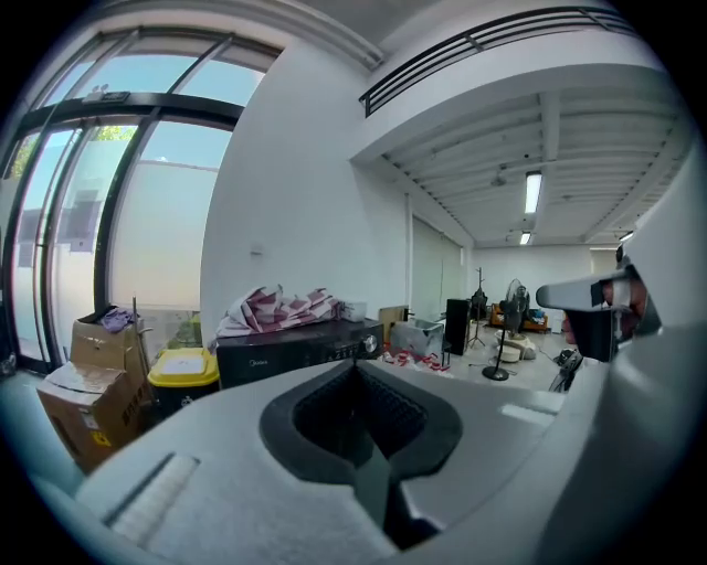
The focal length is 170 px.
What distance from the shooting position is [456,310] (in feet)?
8.093

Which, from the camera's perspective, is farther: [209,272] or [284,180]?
[284,180]

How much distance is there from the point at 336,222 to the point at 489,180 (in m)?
2.305

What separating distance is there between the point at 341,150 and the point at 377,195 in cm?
63.9

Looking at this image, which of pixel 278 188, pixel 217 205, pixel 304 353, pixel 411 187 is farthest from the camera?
pixel 411 187

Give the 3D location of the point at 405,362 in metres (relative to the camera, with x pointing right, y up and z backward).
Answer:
(0.414, -0.644, -1.192)

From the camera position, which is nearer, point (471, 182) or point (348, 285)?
point (348, 285)

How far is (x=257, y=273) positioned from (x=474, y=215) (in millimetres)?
3898

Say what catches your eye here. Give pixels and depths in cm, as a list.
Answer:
- machine [293,345]: 44.1 cm

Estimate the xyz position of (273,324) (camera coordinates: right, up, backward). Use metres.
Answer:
(-0.268, -0.152, -0.523)

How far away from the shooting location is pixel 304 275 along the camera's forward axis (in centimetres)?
131.7

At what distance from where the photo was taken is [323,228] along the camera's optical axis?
1.404m

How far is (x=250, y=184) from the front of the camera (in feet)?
3.311

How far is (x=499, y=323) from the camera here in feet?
11.394

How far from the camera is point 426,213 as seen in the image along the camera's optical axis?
2.554 meters

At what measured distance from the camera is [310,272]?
1.353 m

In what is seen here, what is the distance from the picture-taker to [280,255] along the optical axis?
119.0cm

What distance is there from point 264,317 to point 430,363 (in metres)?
1.185
